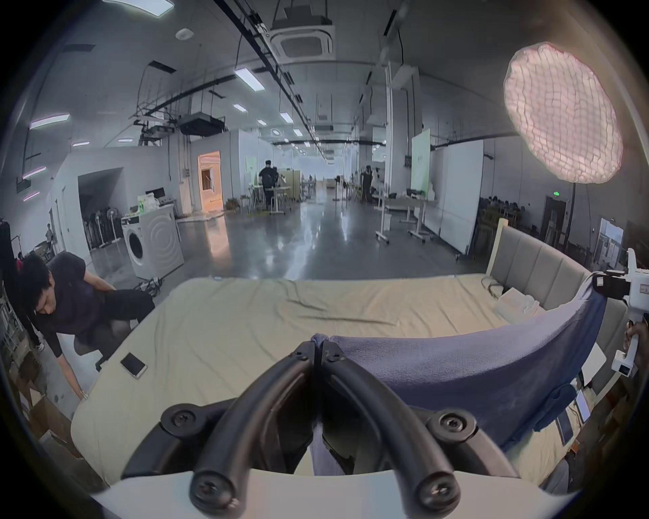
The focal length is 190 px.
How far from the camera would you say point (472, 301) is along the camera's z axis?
771mm

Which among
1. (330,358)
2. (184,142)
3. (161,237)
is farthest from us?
(184,142)

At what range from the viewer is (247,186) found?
6.352 metres

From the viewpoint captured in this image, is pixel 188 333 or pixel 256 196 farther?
pixel 256 196

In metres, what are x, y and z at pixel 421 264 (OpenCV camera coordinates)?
(1.284, 0.048, 2.350)

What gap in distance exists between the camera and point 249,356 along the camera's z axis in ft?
1.777

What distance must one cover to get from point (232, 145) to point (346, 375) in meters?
7.561

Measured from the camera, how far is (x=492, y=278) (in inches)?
37.88

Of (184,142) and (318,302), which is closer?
(318,302)

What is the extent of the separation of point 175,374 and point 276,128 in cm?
810.0

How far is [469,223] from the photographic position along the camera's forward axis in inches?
92.59

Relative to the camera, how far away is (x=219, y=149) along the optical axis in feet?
18.118

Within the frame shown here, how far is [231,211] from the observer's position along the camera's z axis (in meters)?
5.963

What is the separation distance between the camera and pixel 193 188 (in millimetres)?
5874

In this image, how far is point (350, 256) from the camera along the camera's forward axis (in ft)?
8.461

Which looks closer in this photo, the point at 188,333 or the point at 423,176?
the point at 188,333

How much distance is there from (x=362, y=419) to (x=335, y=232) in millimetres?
3625

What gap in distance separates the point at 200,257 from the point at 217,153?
5.439 meters

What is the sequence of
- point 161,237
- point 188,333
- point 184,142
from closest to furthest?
point 188,333, point 161,237, point 184,142

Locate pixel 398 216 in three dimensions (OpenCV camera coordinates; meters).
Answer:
(2.016, -1.196, 4.929)

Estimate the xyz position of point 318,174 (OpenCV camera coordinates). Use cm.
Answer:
(-20.8, -311.9, 655.5)

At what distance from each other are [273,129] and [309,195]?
326.6 centimetres

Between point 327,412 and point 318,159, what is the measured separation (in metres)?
7.271
